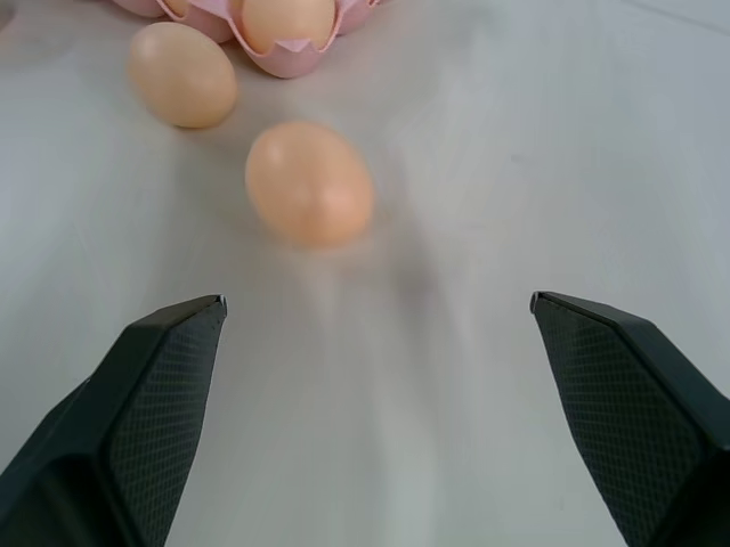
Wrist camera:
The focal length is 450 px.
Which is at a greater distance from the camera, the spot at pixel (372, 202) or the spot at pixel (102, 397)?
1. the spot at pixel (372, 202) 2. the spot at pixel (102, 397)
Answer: 1.
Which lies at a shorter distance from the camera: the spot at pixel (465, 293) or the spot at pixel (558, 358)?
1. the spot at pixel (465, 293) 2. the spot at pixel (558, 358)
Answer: 2.
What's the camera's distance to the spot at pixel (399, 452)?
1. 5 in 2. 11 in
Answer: 1.
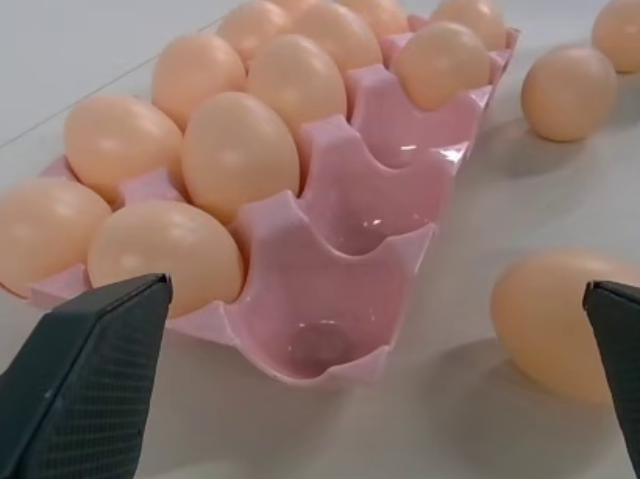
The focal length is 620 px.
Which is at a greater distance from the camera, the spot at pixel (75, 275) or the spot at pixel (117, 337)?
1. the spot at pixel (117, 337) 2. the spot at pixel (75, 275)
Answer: 2.
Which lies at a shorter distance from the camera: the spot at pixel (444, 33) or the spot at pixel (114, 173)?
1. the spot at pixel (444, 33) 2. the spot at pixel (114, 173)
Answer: 2.
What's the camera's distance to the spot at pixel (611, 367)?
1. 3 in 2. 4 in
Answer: 2.
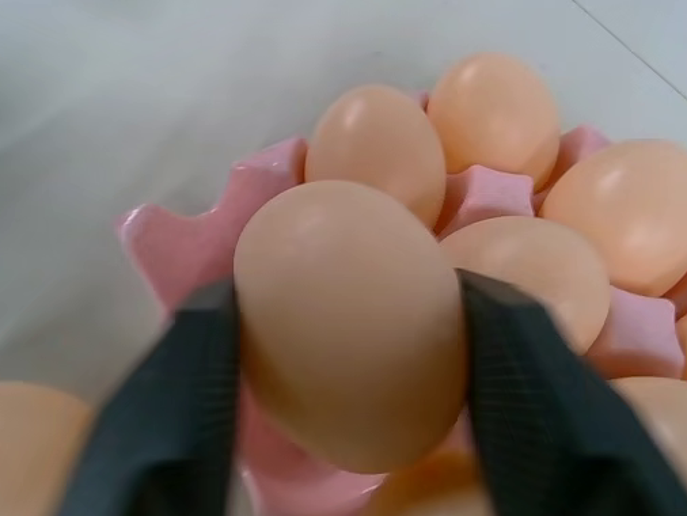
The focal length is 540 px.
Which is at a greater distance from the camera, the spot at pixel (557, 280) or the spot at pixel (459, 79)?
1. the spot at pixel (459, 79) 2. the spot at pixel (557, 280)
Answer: 1.
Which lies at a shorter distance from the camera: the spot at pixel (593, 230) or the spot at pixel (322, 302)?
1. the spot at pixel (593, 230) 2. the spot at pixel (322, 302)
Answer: 2.
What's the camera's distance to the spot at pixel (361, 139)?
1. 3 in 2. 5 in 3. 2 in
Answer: 2.
